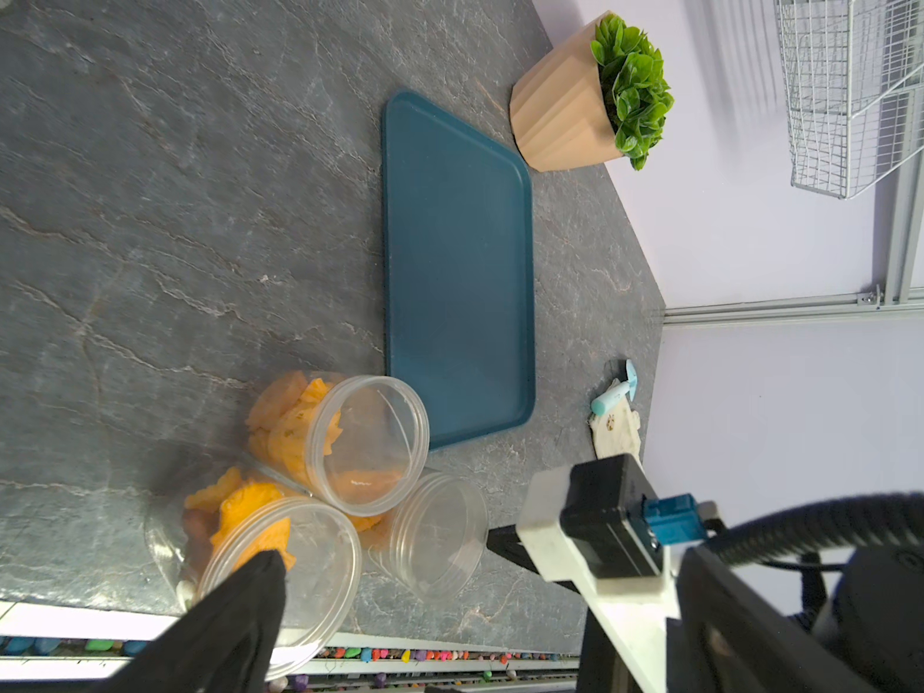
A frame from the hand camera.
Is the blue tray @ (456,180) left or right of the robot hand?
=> left
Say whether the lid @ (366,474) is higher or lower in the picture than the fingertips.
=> higher
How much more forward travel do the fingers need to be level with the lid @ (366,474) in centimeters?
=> 8.2 centimeters
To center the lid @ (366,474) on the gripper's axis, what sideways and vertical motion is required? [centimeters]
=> 5.0 centimeters to the left / 4.9 centimeters down
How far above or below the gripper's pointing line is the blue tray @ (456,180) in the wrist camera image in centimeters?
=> 4.9 centimeters up
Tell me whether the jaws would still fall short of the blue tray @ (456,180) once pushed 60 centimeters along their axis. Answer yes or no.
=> no
